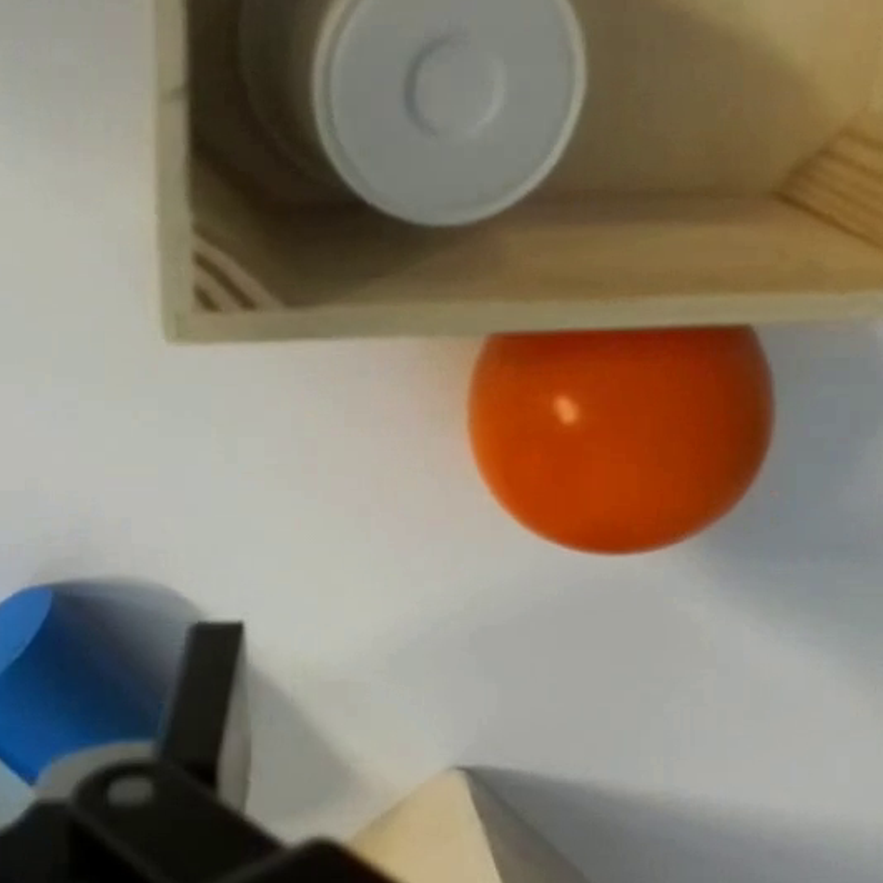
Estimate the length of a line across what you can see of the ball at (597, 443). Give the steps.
True size ≈ 4.9 cm
Edge pixels: (471, 448), (770, 437)
Apparent size = √((770 - 471)² + (448 - 437)²) = 299 px
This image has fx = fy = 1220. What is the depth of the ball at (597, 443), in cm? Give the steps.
Depth = focal length · true size / apparent size = 1220 · 4.9 / 299 = 20.0 cm
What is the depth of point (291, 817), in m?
0.28
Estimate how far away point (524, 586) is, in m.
0.26
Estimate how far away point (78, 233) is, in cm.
21.0
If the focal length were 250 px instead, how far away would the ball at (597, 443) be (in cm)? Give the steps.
Depth = focal length · true size / apparent size = 250 · 4.9 / 299 = 4.1 cm
